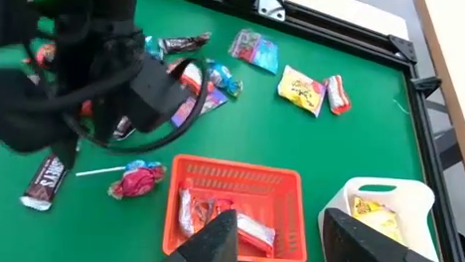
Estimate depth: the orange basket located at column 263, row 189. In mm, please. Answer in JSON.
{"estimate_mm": 418}

